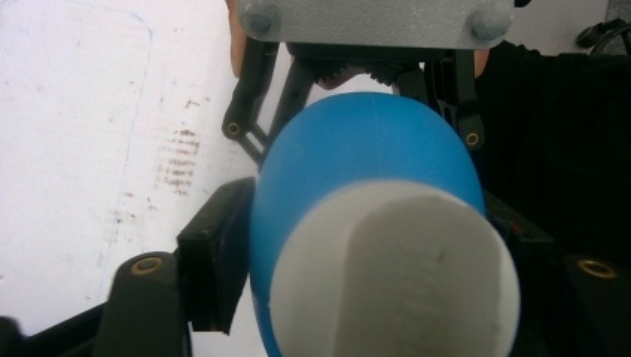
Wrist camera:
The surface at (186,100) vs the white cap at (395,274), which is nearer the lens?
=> It looks like the white cap at (395,274) is nearer.
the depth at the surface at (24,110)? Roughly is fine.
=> Somewhere near 36 cm.
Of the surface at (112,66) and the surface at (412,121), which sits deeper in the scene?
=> The surface at (112,66) is more distant.
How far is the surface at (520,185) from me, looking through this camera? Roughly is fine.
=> 41 cm, roughly.
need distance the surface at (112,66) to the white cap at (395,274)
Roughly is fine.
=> Approximately 41 cm.
